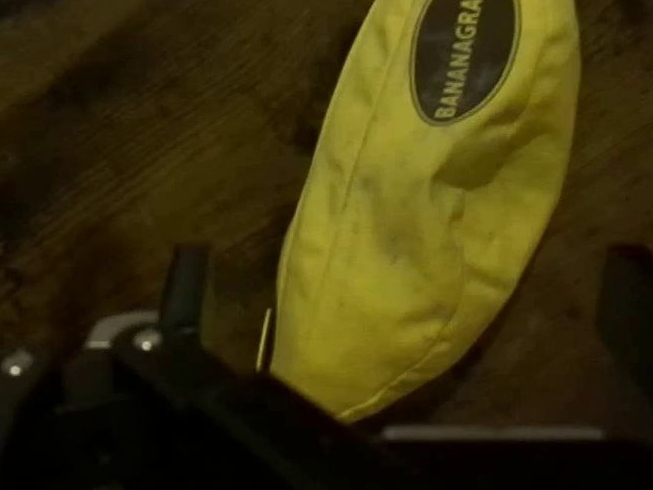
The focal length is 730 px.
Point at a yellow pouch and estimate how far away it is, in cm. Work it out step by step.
Position in the image: (444, 144)
Opposite edges: (330, 104), (561, 181)
Span in the image = sqrt((561 - 330)**2 + (181 - 104)**2) = 243 px
Actual span ~ 8.1 cm
Depth = focal length * actual span / span in the image = 730 * 8.1 / 243 = 24.3 cm
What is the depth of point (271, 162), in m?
0.275
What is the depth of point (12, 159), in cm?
26.7
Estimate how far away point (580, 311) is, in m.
0.295
